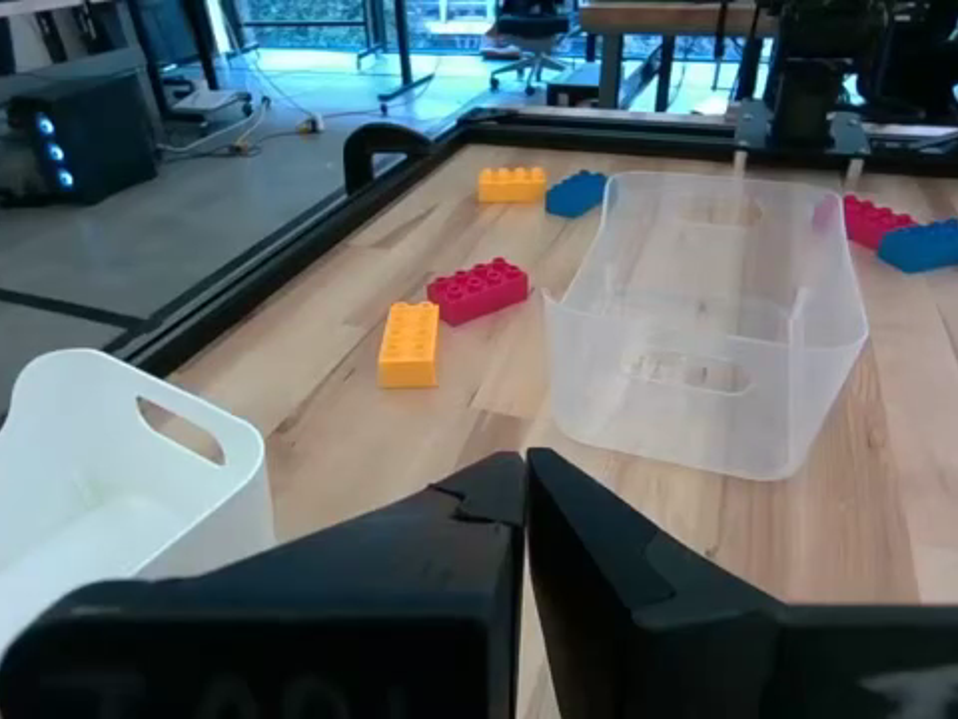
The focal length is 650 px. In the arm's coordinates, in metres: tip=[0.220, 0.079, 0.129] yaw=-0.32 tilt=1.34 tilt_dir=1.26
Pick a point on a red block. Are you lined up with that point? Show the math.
Red block: pixel (479, 290)
Going straight down, the gripper lands: below the picture
Offset right in the picture ≈ -0.003 m
Offset up in the picture ≈ 0.314 m
Picture right, in the arm's axes = (cos(yaw), sin(yaw)) = (cos(-0.32), sin(-0.32)) = (0.949, -0.315)
Picture up, in the arm's axes = (-sin(yaw), cos(yaw)) = (0.315, 0.949)
Move = offset right × picture right + offset up × picture up = -0.003 × (0.949, -0.315) + 0.314 × (0.315, 0.949) = (0.096, 0.299) m
Target = tip + move = (0.220, 0.079) + (0.096, 0.299) = (0.316, 0.378) m
Distance to move = √(0.096² + 0.299²) = 0.314 m
Lined up (within 0.02 m)? 0.314 ≥ 0.02, so no
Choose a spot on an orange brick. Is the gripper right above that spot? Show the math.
Orange brick: pixel (408, 348)
Going straight down, the gripper lands: below the picture
Offset right in the picture ≈ -0.046 m
Offset up in the picture ≈ 0.242 m
Picture right, in the arm's axes = (cos(yaw), sin(yaw)) = (cos(-0.32), sin(-0.32)) = (0.949, -0.315)
Picture up, in the arm's axes = (-sin(yaw), cos(yaw)) = (0.315, 0.949)
Move = offset right × picture right + offset up × picture up = -0.046 × (0.949, -0.315) + 0.242 × (0.315, 0.949) = (0.033, 0.244) m
Target = tip + move = (0.220, 0.079) + (0.033, 0.244) = (0.253, 0.323) m
Distance to move = √(0.033² + 0.244²) = 0.246 m
Lined up (within 0.02 m)? 0.246 ≥ 0.02, so no
